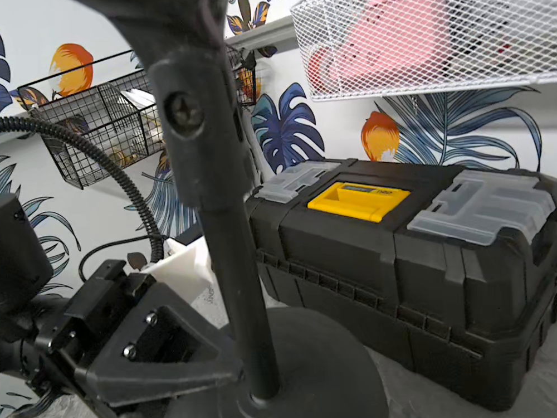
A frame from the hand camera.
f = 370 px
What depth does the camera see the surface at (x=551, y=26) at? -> About 290 millimetres
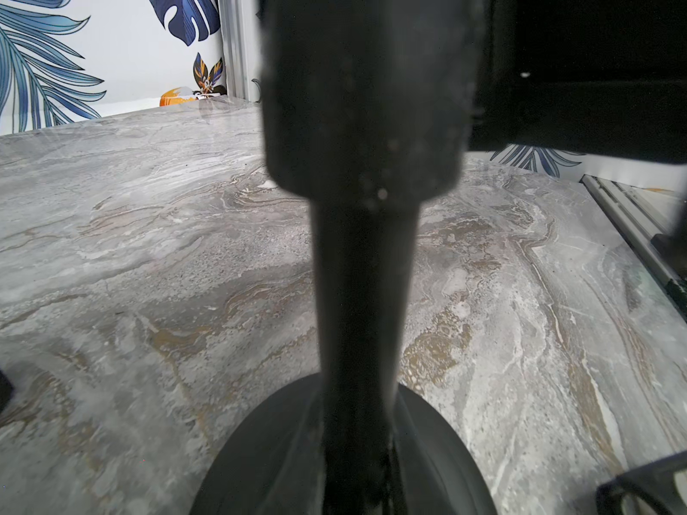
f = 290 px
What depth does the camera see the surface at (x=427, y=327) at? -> About 192 millimetres
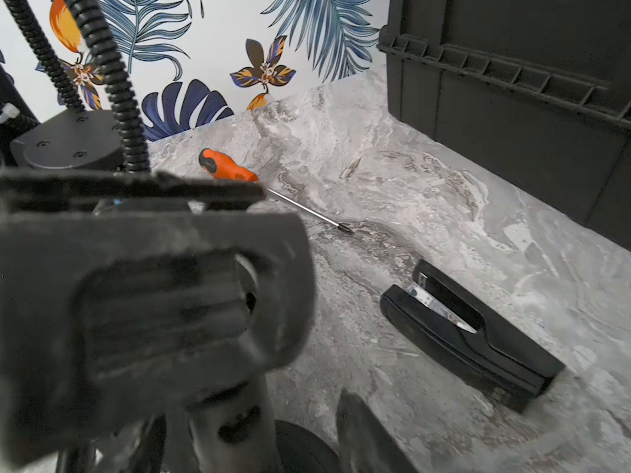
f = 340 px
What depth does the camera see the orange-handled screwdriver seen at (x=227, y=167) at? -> About 444 millimetres
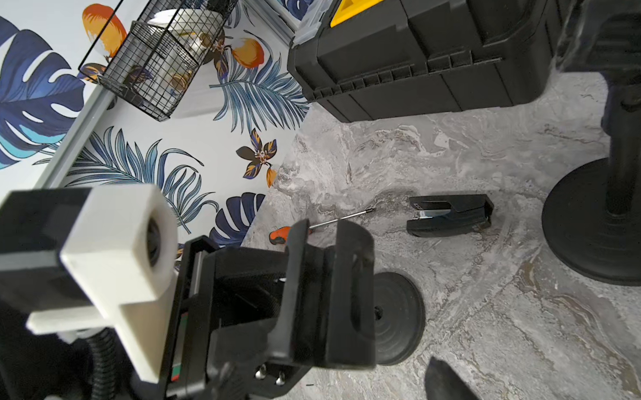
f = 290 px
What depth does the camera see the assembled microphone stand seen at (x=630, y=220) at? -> About 229 millimetres
